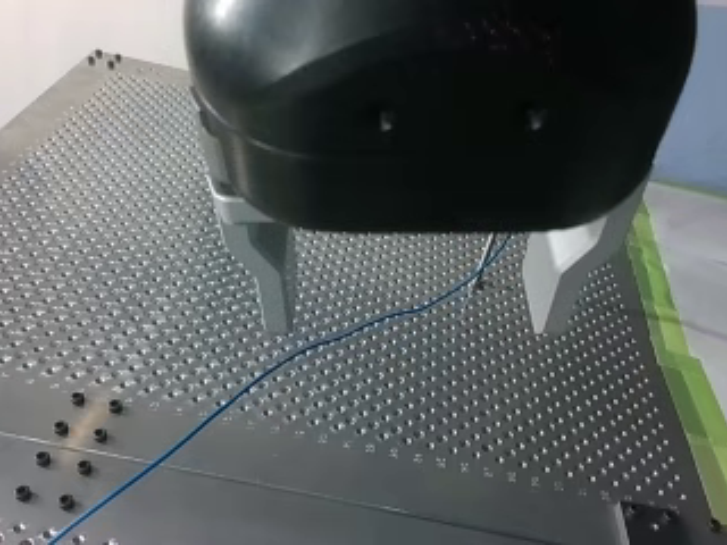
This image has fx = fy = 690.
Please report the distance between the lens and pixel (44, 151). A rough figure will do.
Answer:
825 mm
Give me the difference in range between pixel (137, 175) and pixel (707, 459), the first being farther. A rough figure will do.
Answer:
194 mm
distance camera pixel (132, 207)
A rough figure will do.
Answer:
769 mm
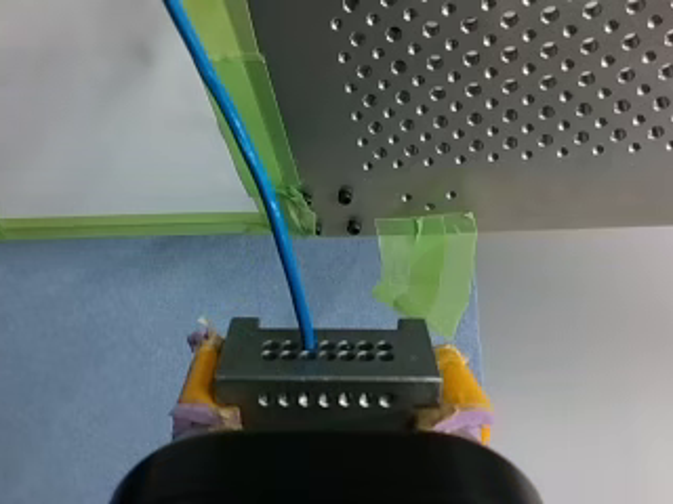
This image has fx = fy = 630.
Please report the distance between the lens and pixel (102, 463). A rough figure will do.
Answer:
710 mm
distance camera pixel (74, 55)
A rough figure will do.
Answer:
399 mm
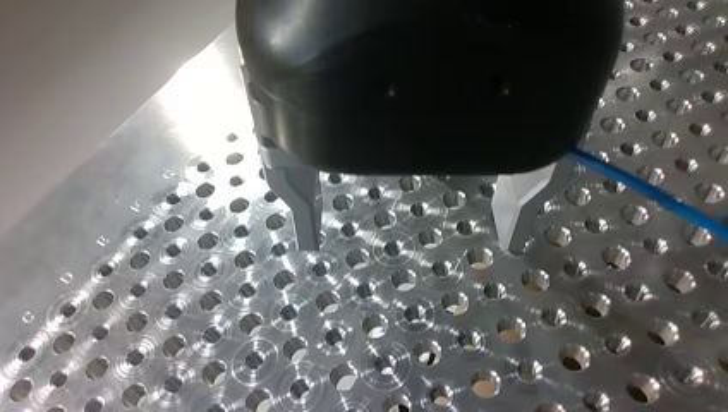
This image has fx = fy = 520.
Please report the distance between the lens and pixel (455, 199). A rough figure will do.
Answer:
204 mm
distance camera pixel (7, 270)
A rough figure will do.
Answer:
222 mm
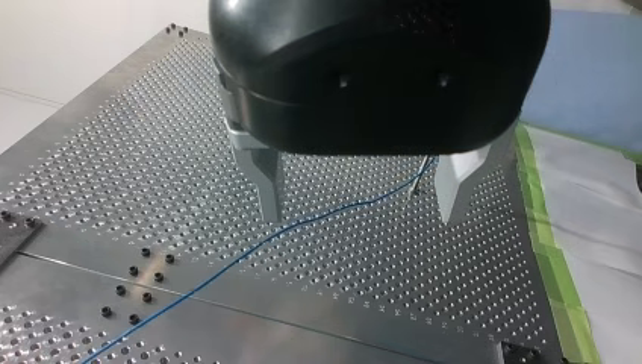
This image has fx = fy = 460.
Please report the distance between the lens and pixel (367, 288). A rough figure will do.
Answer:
590 mm
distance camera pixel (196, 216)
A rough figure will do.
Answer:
624 mm
